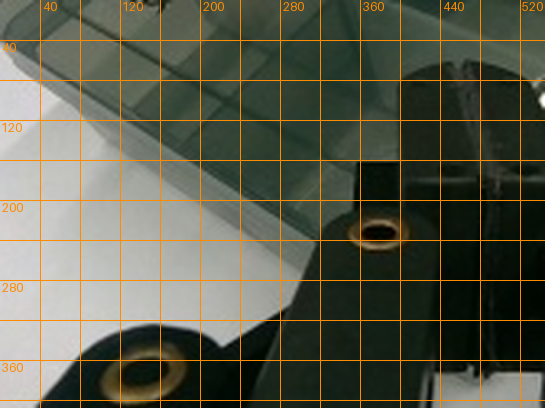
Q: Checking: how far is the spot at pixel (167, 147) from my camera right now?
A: The spot at pixel (167, 147) is at a depth of 14.1 cm.
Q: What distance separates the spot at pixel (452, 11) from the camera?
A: Relative to the camera, the spot at pixel (452, 11) sits at a depth of 18.4 cm.
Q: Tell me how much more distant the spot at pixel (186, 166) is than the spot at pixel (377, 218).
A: From the camera, the spot at pixel (186, 166) is more distant than the spot at pixel (377, 218) by 6.5 cm.
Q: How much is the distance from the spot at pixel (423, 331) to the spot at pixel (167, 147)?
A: The distance from the spot at pixel (423, 331) to the spot at pixel (167, 147) is 8.7 cm.
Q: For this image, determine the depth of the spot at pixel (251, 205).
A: The camera sees the spot at pixel (251, 205) at a depth of 13.1 cm.
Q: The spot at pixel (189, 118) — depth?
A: The distance between the camera and the spot at pixel (189, 118) comes out to 14.2 cm.
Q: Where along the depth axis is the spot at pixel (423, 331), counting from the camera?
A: From the lens, the spot at pixel (423, 331) is about 6.3 cm away.
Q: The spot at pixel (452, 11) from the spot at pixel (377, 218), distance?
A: The distance separating the spot at pixel (452, 11) and the spot at pixel (377, 218) is roughly 12.3 cm.
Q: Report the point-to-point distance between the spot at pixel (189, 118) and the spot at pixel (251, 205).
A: Measured point to point, the spot at pixel (189, 118) and the spot at pixel (251, 205) are 2.3 cm apart.
